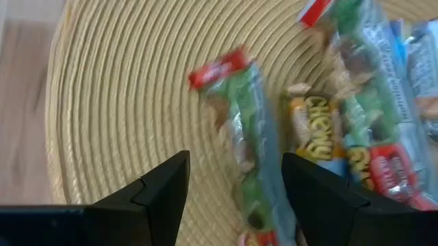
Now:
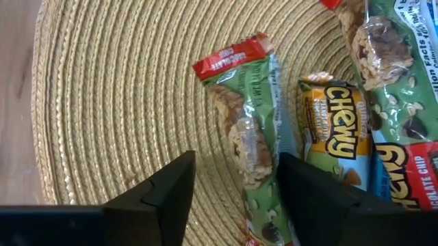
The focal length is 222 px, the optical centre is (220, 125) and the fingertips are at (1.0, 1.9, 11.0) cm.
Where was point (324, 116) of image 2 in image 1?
[304, 122]
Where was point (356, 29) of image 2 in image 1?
[329, 46]
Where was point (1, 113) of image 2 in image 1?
[19, 124]
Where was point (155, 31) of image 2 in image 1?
[153, 48]
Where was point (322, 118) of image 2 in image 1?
[303, 124]
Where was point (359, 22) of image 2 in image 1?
[331, 40]
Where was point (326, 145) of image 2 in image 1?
[306, 149]
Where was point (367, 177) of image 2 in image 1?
[343, 176]
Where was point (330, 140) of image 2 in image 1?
[310, 144]
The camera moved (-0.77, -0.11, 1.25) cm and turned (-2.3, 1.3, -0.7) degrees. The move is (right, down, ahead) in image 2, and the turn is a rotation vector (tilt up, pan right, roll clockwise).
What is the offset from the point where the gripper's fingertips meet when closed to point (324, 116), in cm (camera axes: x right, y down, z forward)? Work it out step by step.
Match in image 1: (304, 122)
Lens distortion: small
Corrected for the turn = (304, 122) rotated by (2.3, -1.3, 0.7) degrees = (298, 114)
Shift in x = 298 - 324 = -26 px
Pixels from centre = 298 - 220 = 78 px
Depth = (focal length × move right - pixels from centre × move ahead) / shift = (222 × (-0.77) - 78 × 1.25) / (-26) = (-170.94 - 97.5) / (-26) = -268.44 / (-26) = 10.3 cm
Right of the camera = (x - centre x) × depth / focal length = (324 - 220) × 10.3 / 222 = 4.8 cm
Down from the camera = (y - centre y) × depth / focal length = (116 - 125) × 10.3 / 222 = -0.4 cm
Offset = (right, down, depth) - fingertips = (4.8, -0.4, 10.3) - (1.0, 1.9, 11.0) = (3.8, -2.3, -0.7) cm
Would closing now pinch that exact spot? no
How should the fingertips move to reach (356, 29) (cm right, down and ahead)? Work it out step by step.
Match in image 1: (329, 46)
Lens distortion: small
Corrected for the turn = (329, 46) rotated by (2.3, -1.3, 0.7) degrees = (325, 38)
Shift in x = 325 - 356 = -31 px
Pixels from centre = 325 - 220 = 105 px
Depth = (focal length × move right - pixels from centre × move ahead) / shift = (222 × (-0.77) - 105 × 1.25) / (-31) = (-170.94 - 131.25) / (-31) = -302.19 / (-31) = 9.7 cm
Right of the camera = (x - centre x) × depth / focal length = (356 - 220) × 9.7 / 222 = 5.9 cm
Down from the camera = (y - centre y) × depth / focal length = (29 - 125) × 9.7 / 222 = -4.2 cm
Offset = (right, down, depth) - fingertips = (5.9, -4.2, 9.7) - (1.0, 1.9, 11.0) = (4.9, -6.1, -1.3) cm
Would closing now pinch that exact spot? no
